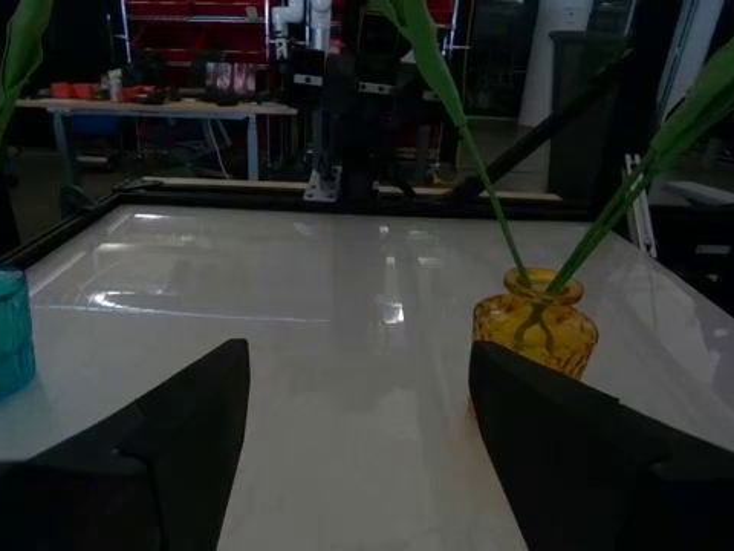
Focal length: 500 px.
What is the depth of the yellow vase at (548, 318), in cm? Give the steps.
True size: about 6.4 cm
Edge pixels: (491, 297), (596, 337)
Apparent size = sqrt((596 - 491)^2 + (337 - 297)^2) = 112 px
Depth = focal length * true size / apparent size = 500 * 6.4 / 112 = 28.6 cm
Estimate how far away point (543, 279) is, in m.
0.31
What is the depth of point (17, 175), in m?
4.08
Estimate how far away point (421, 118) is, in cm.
54.7
